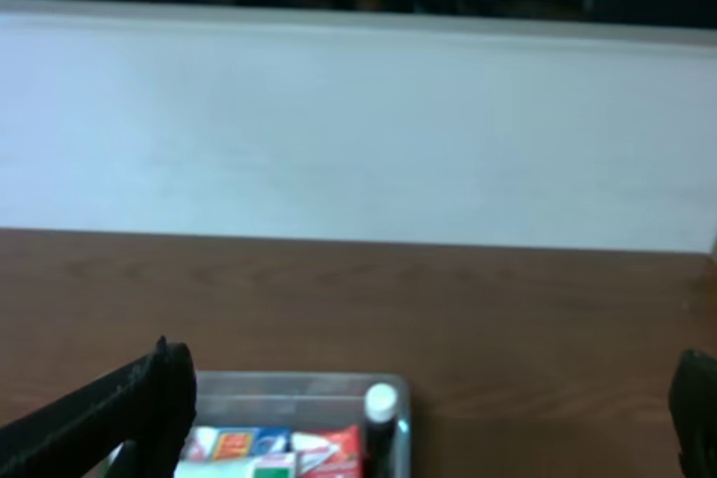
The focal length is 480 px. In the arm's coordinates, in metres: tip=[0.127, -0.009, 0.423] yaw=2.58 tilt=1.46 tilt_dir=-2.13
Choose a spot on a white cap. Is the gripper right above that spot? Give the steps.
White cap: pixel (381, 401)
Spot straight below the gripper: below the image
Gap right in the image ≈ -0.049 m
Gap up in the image ≈ 0.234 m
Image right, in the arm's axes = (cos(yaw), sin(yaw)) = (cos(2.58), sin(2.58)) = (-0.846, 0.533)
Image up, in the arm's axes = (-sin(yaw), cos(yaw)) = (-0.533, -0.846)
Move = gap right * image right + gap up * image up = -0.049 * (-0.846, 0.533) + 0.234 * (-0.533, -0.846) = (-0.083, -0.224) m
Target = tip + move = (0.127, -0.009) + (-0.083, -0.224) = (0.044, -0.233) m
Length of the move = sqrt((-0.083)^2 + (-0.224)^2) = 0.239 m
Lined up (within 0.02 m)? 0.239 >= 0.02, so no
